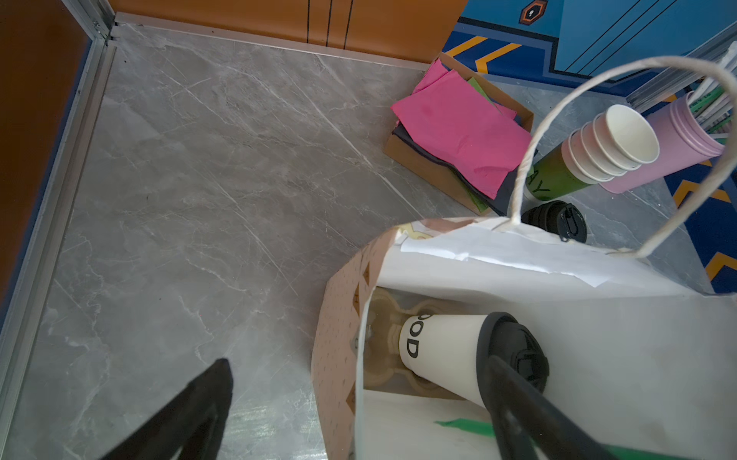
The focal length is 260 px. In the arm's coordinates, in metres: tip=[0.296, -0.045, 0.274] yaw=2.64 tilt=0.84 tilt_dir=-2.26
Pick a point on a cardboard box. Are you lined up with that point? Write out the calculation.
Cardboard box: at (395, 150)
Spot straight below the gripper: (313, 341)
Gap right in the picture ≈ 0.117 m
Gap up in the picture ≈ 0.273 m
Picture right, in the arm's axes = (cos(yaw), sin(yaw)) = (cos(2.64), sin(2.64)) = (-0.877, 0.481)
Picture up, in the arm's axes = (-sin(yaw), cos(yaw)) = (-0.481, -0.877)
Move = gap right × picture right + gap up × picture up = 0.117 × (-0.877, 0.481) + 0.273 × (-0.481, -0.877) = (-0.234, -0.183) m
New position = tip + move = (0.296, -0.045) + (-0.234, -0.183) = (0.062, -0.228) m
Length of the move = √((-0.234)² + (-0.183)²) = 0.297 m
Lined up (within 0.02 m)? 0.297 ≥ 0.02, so no
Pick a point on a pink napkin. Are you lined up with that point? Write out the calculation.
Pink napkin: at (454, 123)
Spot straight below the gripper: (313, 341)
Gap right in the picture ≈ 0.217 m
Gap up in the picture ≈ 0.322 m
Picture right, in the arm's axes = (cos(yaw), sin(yaw)) = (cos(2.64), sin(2.64)) = (-0.877, 0.481)
Picture up, in the arm's axes = (-sin(yaw), cos(yaw)) = (-0.481, -0.877)
Move = gap right × picture right + gap up × picture up = 0.217 × (-0.877, 0.481) + 0.322 × (-0.481, -0.877) = (-0.345, -0.178) m
New position = tip + move = (0.296, -0.045) + (-0.345, -0.178) = (-0.049, -0.223) m
Length of the move = √((-0.345)² + (-0.178)²) = 0.388 m
Lined up (within 0.02 m)? 0.388 ≥ 0.02, so no
